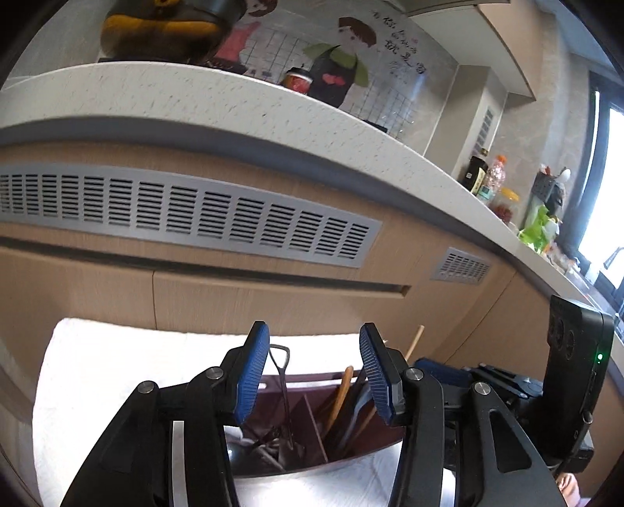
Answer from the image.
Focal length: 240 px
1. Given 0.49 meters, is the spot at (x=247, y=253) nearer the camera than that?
yes
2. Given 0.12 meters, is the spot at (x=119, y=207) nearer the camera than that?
no
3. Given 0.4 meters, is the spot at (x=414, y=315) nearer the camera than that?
no
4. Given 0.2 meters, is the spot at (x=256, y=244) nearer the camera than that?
no
